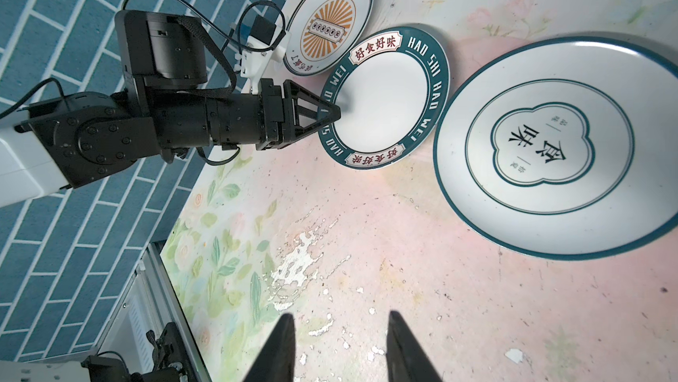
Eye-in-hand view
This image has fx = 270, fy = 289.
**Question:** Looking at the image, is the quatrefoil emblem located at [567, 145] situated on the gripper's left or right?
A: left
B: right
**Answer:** B: right

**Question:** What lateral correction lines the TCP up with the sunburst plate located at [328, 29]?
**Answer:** 1.0 cm to the left

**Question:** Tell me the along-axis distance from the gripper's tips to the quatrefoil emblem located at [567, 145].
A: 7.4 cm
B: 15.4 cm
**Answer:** B: 15.4 cm

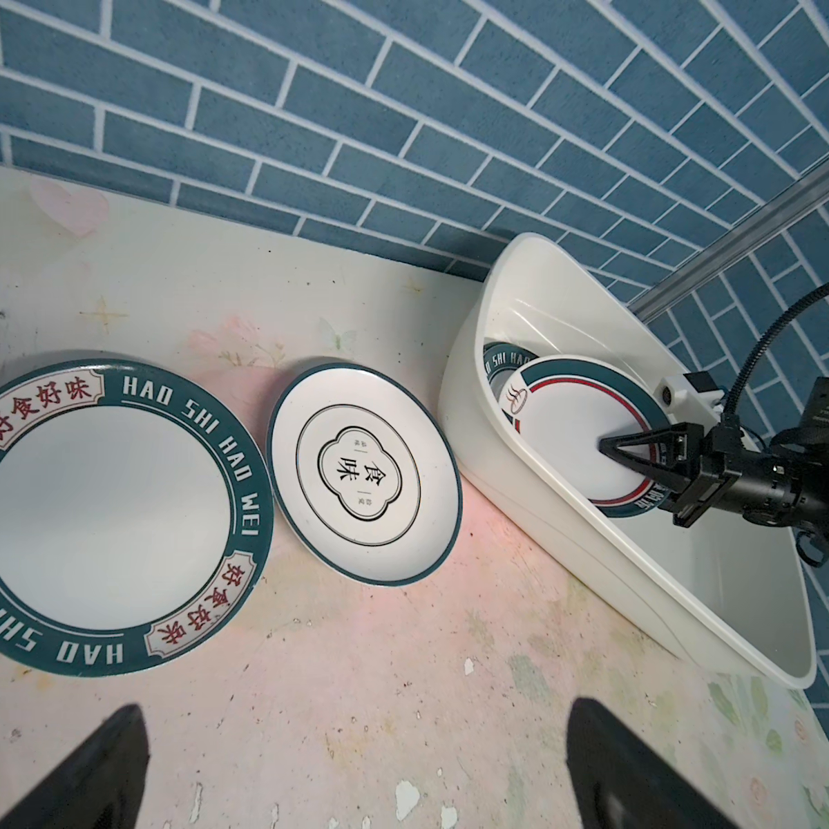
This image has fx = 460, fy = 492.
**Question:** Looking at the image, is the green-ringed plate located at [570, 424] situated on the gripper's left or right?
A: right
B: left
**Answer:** A: right

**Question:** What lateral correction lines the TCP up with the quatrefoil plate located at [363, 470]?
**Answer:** 0.4 cm to the right

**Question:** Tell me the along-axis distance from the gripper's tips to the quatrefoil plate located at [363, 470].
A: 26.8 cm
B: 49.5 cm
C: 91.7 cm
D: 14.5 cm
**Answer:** A: 26.8 cm

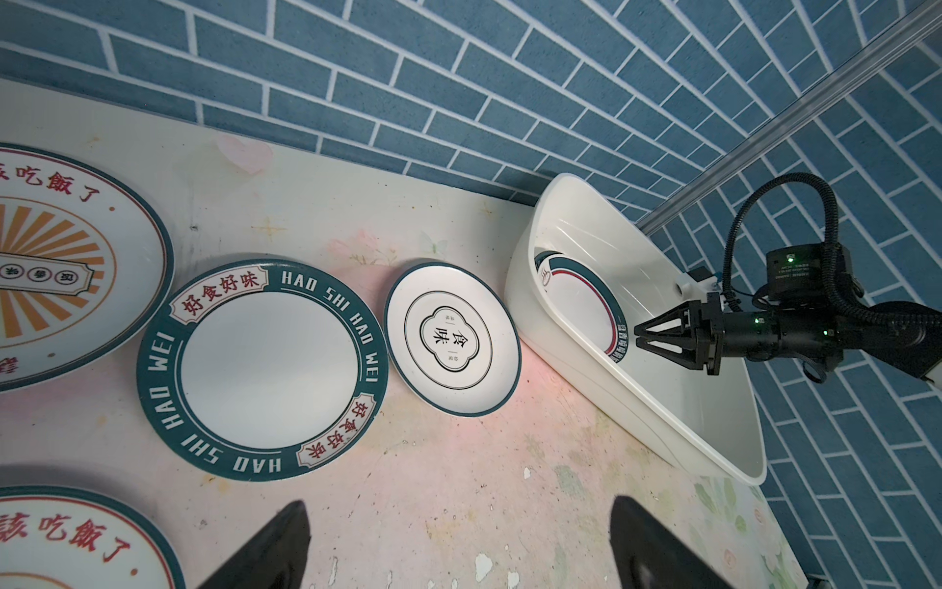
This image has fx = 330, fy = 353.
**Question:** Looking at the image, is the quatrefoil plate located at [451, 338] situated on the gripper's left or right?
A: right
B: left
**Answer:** B: left

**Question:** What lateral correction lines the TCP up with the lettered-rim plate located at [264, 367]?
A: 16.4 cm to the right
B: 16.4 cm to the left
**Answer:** B: 16.4 cm to the left

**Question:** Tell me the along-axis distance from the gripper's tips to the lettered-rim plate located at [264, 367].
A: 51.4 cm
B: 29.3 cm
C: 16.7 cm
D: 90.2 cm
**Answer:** C: 16.7 cm

